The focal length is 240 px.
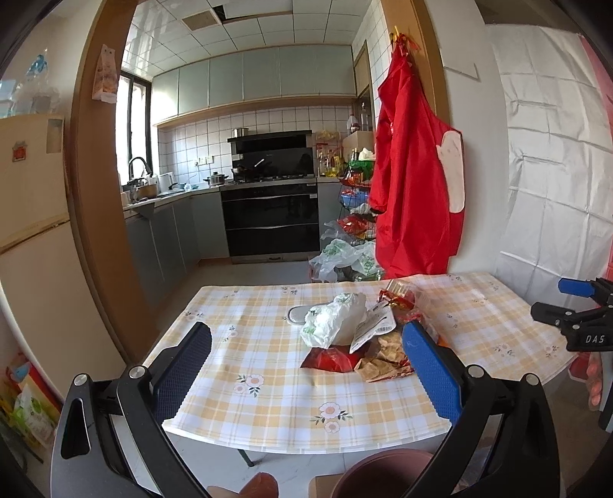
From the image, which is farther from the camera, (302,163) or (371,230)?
(302,163)

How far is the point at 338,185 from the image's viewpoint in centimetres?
202.1

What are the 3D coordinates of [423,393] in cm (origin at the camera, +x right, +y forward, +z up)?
(23.5, 36.5, -27.6)

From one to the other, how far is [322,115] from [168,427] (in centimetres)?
278.4

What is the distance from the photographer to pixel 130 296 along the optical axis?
101.5 centimetres

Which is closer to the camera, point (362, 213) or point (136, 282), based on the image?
point (136, 282)

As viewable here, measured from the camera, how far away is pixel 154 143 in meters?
2.144

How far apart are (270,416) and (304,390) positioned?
0.088 meters

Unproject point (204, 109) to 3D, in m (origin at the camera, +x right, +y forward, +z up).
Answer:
(-1.040, 1.943, 1.498)

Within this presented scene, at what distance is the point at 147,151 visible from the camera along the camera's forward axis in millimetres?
2127

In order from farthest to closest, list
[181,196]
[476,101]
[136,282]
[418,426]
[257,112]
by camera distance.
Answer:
[257,112]
[181,196]
[136,282]
[476,101]
[418,426]

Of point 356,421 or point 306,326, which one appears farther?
point 306,326

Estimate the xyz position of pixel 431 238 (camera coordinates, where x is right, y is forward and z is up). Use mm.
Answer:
(446, 748, 57)

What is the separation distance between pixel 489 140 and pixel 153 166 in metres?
3.069

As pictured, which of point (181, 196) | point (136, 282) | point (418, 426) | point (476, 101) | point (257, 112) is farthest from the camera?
point (257, 112)

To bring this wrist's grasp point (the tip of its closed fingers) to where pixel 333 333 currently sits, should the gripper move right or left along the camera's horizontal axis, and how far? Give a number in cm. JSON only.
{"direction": "right", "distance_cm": 5.2}

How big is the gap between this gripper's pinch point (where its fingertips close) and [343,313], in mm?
302

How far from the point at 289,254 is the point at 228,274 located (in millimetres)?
614

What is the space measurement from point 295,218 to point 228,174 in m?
1.044

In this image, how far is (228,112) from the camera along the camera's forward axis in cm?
218.4

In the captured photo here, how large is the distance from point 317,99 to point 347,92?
0.320m

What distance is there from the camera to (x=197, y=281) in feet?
6.341

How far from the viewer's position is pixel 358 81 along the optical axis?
1.786 metres

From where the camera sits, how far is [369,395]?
38.6 cm

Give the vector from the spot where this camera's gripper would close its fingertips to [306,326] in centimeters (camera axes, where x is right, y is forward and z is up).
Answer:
(0.4, 30.4, -10.1)

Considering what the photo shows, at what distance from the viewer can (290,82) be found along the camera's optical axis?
6.176ft

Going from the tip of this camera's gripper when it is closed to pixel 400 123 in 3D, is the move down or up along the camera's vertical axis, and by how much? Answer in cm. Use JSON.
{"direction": "up", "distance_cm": 47.1}
